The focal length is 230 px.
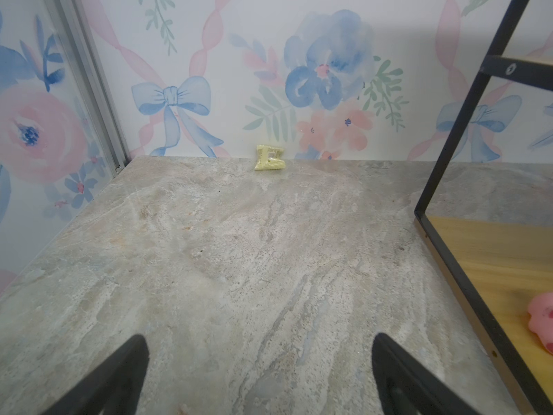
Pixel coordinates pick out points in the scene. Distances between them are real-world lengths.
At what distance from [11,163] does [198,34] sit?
307 mm

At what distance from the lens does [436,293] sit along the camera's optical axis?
0.788ft

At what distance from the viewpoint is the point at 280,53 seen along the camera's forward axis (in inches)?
15.45

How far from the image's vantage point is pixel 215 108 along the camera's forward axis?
1.410ft

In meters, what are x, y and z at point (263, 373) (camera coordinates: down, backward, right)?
(0.119, -0.174, -0.010)

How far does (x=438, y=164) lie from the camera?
281 mm

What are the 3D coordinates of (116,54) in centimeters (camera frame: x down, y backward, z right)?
(-23.8, -37.3, -26.7)

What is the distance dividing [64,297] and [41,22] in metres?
0.35

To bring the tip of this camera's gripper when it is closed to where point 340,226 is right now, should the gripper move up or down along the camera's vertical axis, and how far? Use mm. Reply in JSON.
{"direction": "up", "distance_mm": 29}

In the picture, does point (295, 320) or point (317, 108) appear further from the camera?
point (317, 108)

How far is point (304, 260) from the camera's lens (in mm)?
264

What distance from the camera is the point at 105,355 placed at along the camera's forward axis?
0.569ft

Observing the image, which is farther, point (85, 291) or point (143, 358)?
point (85, 291)

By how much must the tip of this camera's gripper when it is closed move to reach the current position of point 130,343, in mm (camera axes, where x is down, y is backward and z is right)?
(-6, 12, -46)

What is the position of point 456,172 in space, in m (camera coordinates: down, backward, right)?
(-0.059, -0.447, 0.323)

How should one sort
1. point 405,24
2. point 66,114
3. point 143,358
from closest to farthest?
point 143,358, point 66,114, point 405,24

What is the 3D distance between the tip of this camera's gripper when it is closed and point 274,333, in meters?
0.12

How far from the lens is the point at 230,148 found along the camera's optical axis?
47.3 cm

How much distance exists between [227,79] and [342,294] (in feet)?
1.22

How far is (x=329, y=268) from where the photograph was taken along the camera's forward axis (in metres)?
0.26

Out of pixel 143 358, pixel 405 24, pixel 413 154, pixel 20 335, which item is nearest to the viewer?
pixel 143 358

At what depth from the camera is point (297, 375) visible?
17.5 centimetres

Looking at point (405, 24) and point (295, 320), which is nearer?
point (295, 320)

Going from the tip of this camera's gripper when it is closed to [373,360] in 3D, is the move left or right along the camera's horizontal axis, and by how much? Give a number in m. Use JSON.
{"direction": "right", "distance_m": 0.046}

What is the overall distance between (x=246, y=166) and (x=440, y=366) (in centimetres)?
35.4

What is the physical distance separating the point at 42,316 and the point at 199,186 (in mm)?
231

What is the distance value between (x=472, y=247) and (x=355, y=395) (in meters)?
0.21
